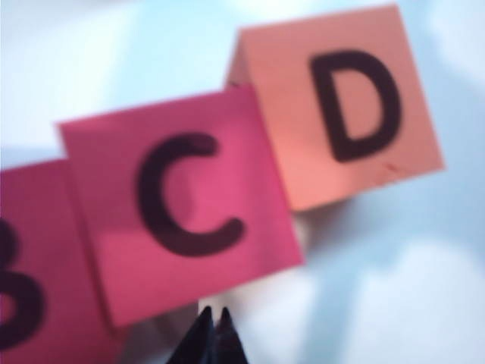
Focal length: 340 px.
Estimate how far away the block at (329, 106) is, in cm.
9.5
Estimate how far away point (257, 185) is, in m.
0.092
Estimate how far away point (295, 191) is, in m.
0.093
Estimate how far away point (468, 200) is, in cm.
16.2
